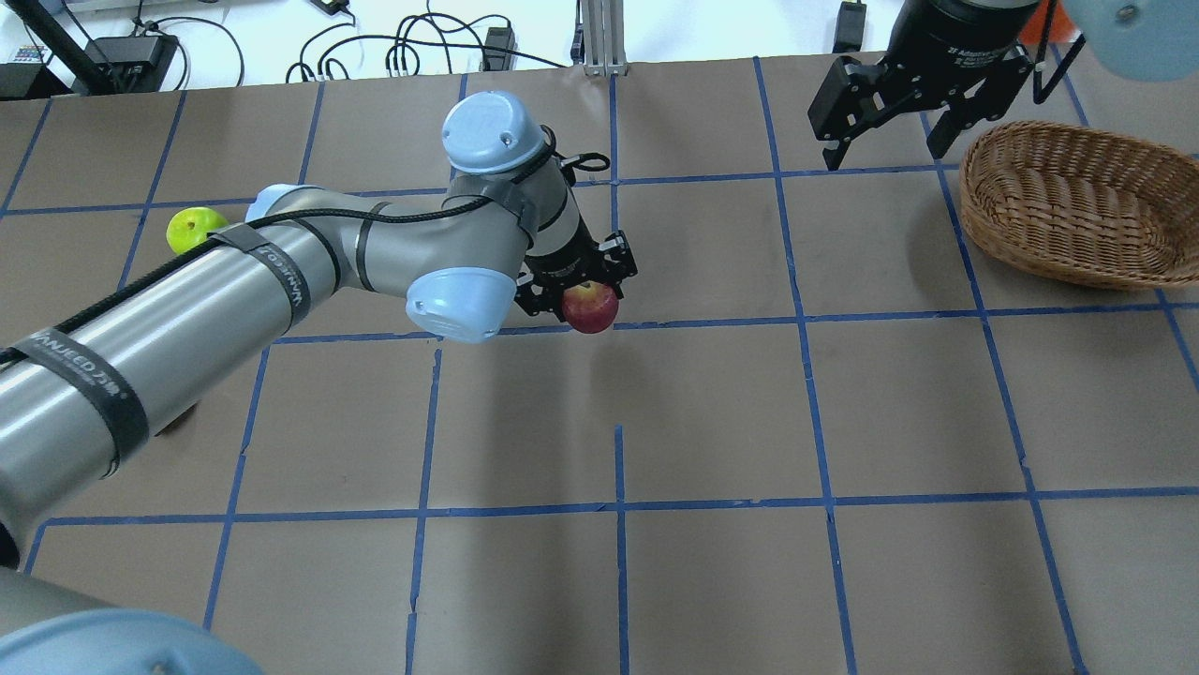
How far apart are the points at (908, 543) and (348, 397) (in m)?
0.713
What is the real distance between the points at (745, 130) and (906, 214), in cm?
26.6
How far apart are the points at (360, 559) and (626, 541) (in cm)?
31.5
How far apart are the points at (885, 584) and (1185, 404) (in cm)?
44.5
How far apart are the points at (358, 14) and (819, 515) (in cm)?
123.0
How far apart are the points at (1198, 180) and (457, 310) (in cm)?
99.0
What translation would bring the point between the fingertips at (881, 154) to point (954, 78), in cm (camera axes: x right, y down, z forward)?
-0.6, -1.5, -12.7
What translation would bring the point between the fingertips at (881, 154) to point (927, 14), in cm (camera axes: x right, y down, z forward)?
-3.5, -4.5, -15.0
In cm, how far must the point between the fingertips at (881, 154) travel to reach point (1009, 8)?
17.4
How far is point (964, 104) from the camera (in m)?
0.487
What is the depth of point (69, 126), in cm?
109.7
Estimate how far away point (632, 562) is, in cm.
75.8
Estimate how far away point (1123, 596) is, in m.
0.718
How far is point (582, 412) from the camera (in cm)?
83.6
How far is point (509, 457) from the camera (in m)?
0.819
